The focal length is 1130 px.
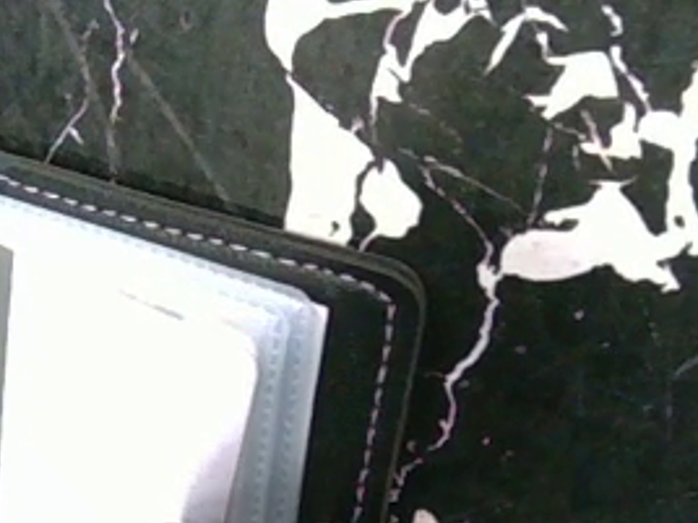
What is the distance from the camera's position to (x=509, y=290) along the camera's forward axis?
0.426 feet

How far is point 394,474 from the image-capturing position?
14.2 cm

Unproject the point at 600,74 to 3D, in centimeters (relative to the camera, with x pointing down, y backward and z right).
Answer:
(-1.8, -11.8, 2.5)

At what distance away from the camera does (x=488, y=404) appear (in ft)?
0.445

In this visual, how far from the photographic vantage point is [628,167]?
120 mm

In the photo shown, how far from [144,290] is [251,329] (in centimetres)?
1.5

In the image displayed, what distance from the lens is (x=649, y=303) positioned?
0.124 metres

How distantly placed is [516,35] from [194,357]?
0.054 meters

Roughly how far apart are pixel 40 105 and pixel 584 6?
0.231ft

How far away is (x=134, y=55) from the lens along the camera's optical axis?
140 millimetres

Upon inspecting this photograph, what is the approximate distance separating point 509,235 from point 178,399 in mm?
47

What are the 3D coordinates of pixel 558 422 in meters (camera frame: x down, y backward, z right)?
(0.019, -0.133, 0.025)

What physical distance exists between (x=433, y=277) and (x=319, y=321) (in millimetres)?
14

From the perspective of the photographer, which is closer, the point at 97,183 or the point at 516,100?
the point at 516,100

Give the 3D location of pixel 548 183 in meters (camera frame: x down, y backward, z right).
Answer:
(-0.008, -0.124, 0.021)

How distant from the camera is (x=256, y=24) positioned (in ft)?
0.434

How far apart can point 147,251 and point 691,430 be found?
0.221ft

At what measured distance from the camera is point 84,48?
0.468 feet

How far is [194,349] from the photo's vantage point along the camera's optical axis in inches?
5.52
